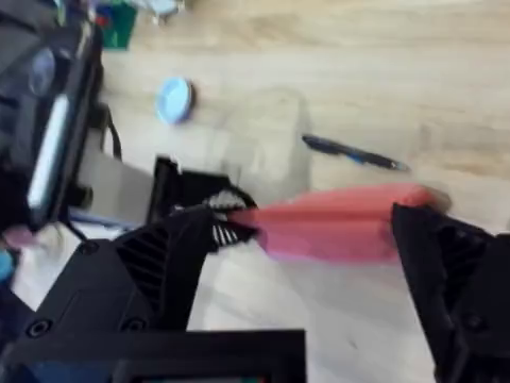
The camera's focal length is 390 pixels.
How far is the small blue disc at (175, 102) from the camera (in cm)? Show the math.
Actual size ≈ 8.3 cm
Endpoints: (175, 77), (175, 125)
Size in the image = 125 − 77 = 48 px
Distance = focal length × actual size / size in the image = 390 × 8.3 / 48 = 67.4 cm
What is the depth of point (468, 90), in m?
0.403
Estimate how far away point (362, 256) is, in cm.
40.2
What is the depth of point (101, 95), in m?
0.811
